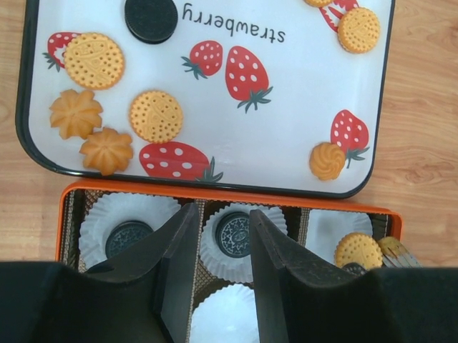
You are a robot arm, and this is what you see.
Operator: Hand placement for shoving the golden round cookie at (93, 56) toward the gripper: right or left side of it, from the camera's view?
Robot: Left.
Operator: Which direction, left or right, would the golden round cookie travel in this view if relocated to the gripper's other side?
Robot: Right.
